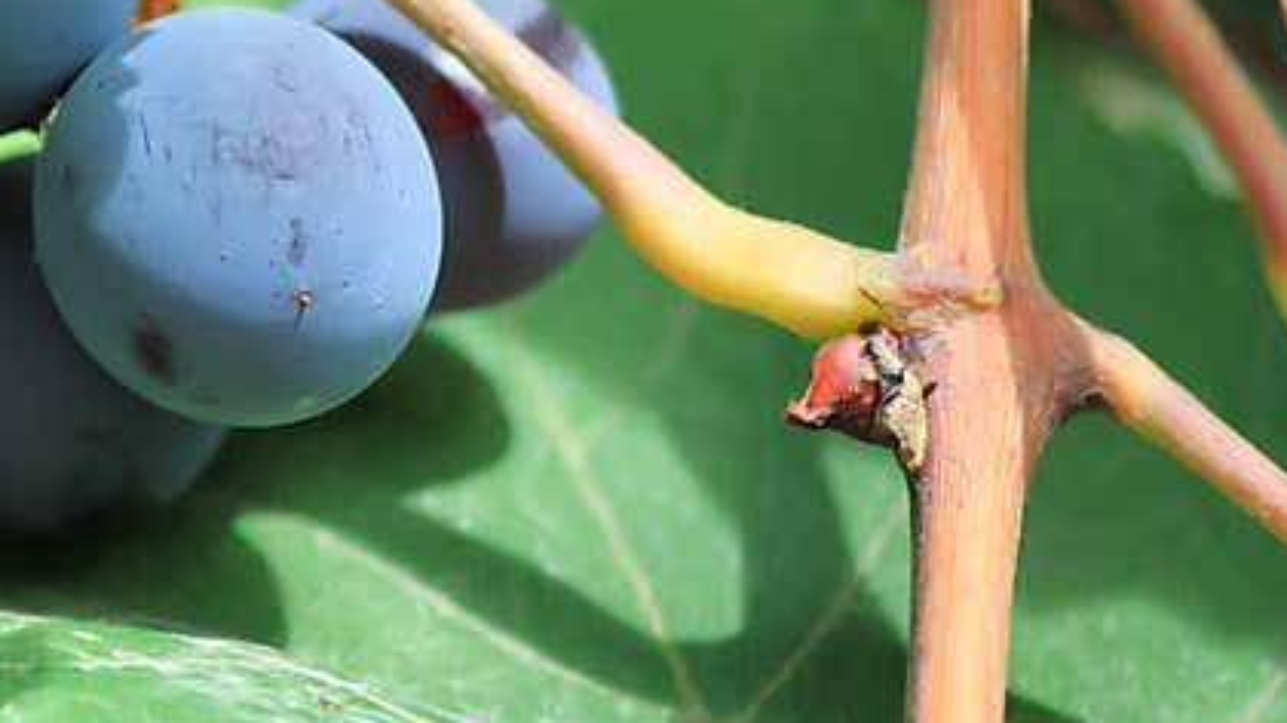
[request] I need to know: is the blue grape at 237,215 over 40 cm from the camera?
[reply] No
[request] How far away from the viewer does the surface at 718,485 sit, in cm? Just the number.
[reply] 16.8
[request] Kindly provide the distance between the blue grape at 237,215 and the dark purple grape at 10,378. Use cm. Just the number.
[reply] 1.5
[request] Could you estimate how far the dark purple grape at 10,378 is from the camera, in cm? Just the number.
[reply] 15.5
[request] Find the real distance, not the image one, between the surface at 718,485 and the grape cluster at 22,264. Use cm. Just the number.
[reply] 3.1
[request] Compute the depth of the surface at 853,620 in camera coordinates. Use cm. Just the number.
[reply] 16.1
[request] distance from the surface at 75,568 to the surface at 853,620, in cm? Just the number.
[reply] 2.9
